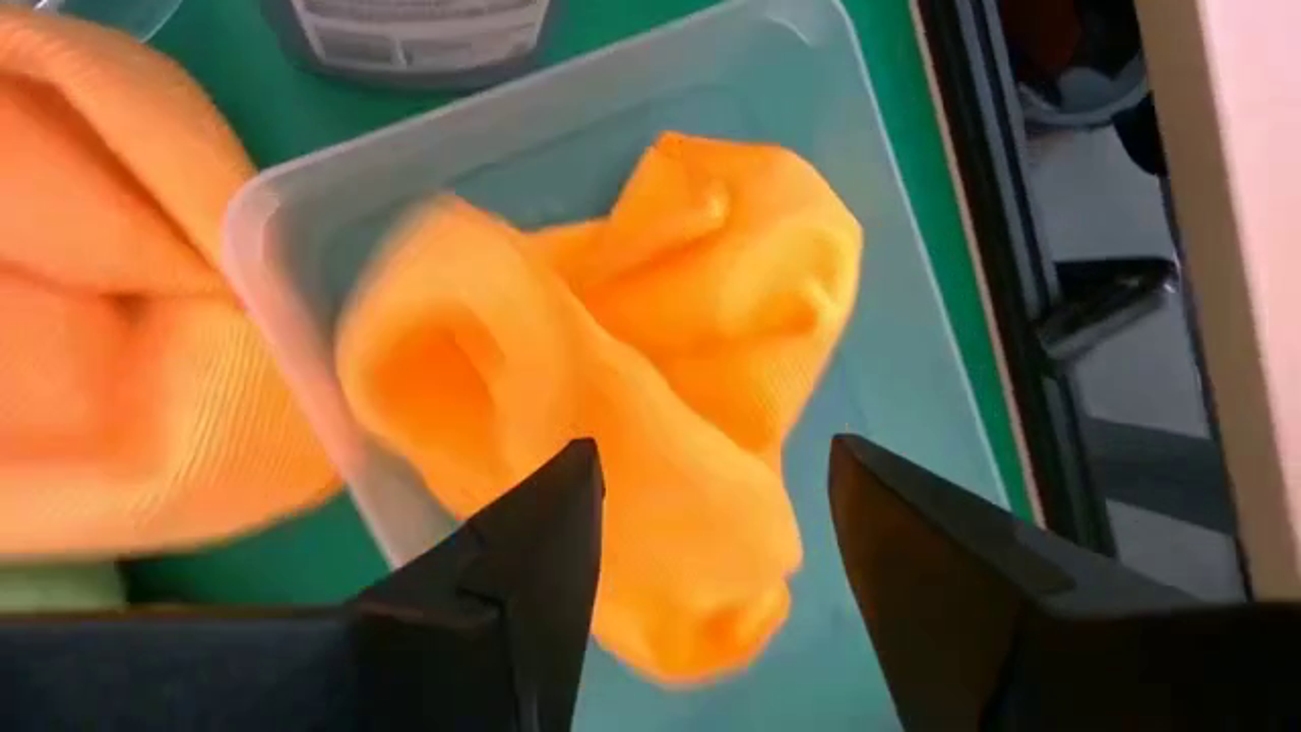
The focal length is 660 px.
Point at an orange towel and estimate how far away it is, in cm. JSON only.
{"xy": [633, 387], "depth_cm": 16.4}
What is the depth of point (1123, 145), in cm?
30.9
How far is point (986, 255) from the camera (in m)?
0.297
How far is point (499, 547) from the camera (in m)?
0.069
